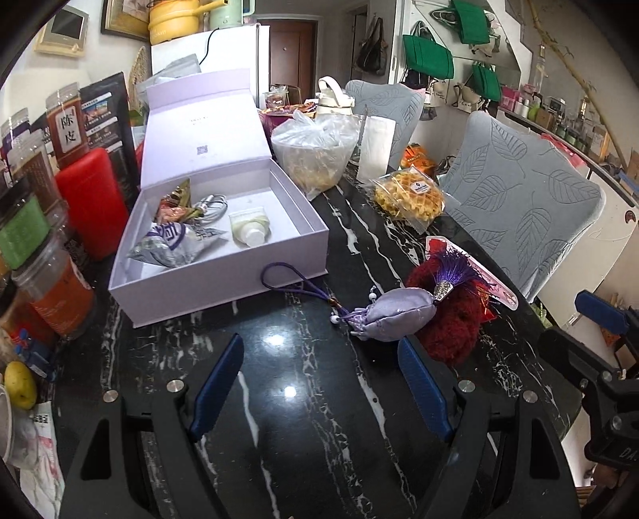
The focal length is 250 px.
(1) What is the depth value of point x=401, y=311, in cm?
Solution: approx. 15.5 centimetres
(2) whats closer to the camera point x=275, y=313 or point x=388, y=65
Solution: point x=275, y=313
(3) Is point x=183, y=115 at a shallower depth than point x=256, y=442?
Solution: no
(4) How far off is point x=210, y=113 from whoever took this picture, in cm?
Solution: approx. 36.3 centimetres
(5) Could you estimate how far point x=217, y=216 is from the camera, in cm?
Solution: approx. 33.0 centimetres
